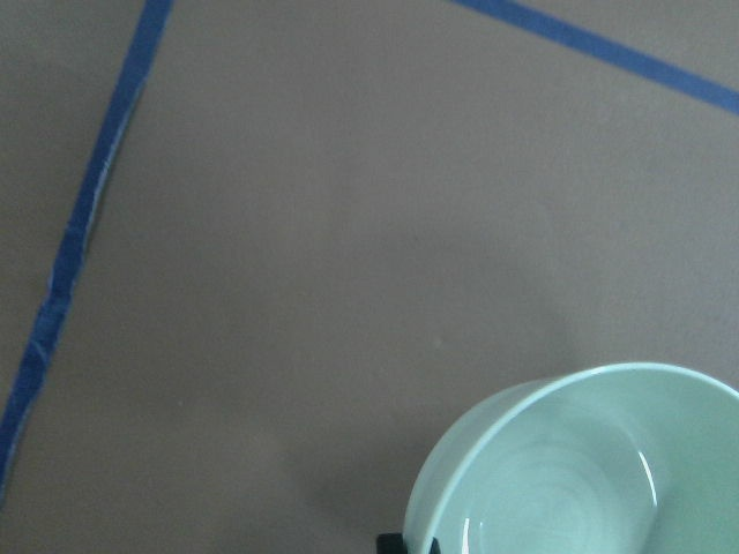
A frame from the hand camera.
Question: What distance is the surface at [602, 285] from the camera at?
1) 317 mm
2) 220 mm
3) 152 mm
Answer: 2) 220 mm

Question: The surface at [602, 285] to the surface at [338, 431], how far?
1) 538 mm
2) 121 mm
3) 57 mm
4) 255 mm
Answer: 2) 121 mm

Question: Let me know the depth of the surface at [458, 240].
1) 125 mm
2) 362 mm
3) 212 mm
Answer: 3) 212 mm

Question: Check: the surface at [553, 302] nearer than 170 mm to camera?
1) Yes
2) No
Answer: 2) No

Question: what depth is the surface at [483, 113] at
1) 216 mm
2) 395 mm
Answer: 1) 216 mm

